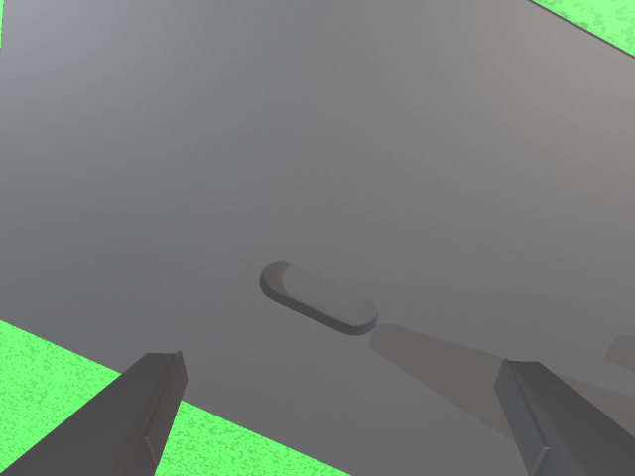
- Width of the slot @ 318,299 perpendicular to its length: 15 mm
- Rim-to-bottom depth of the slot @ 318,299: 5 mm
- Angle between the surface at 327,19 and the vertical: 90 degrees
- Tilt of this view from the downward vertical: 28 degrees
